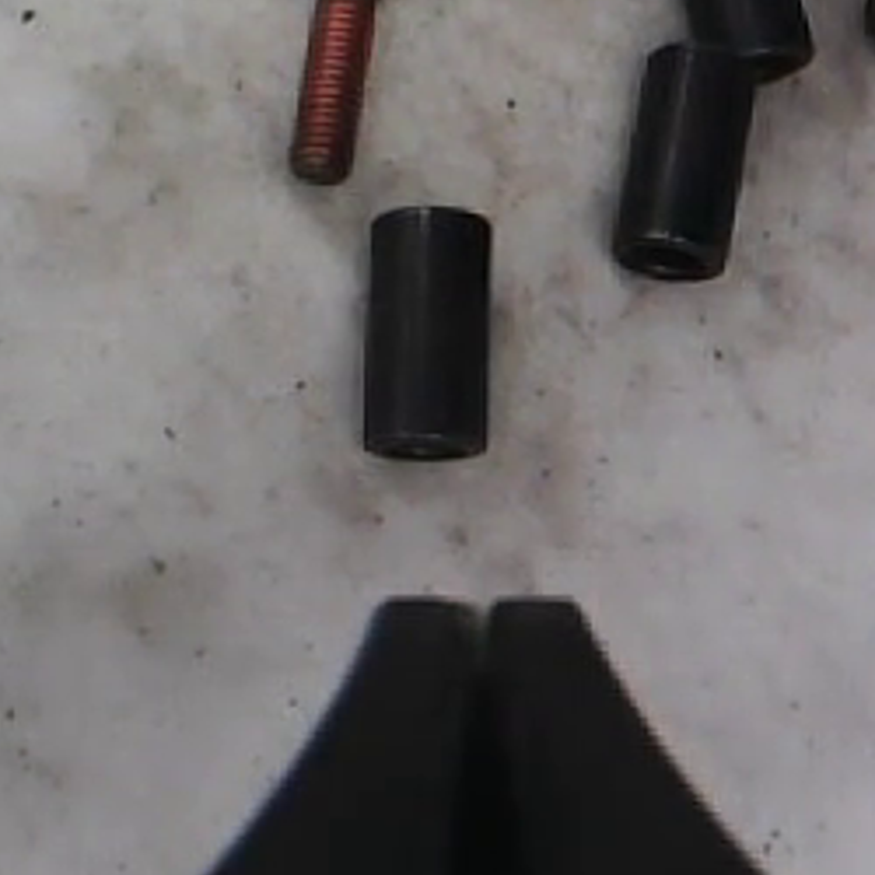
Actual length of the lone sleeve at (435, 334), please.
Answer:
4 cm.
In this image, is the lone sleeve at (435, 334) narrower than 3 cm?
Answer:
Yep.
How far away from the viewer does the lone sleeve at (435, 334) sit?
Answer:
24 cm.
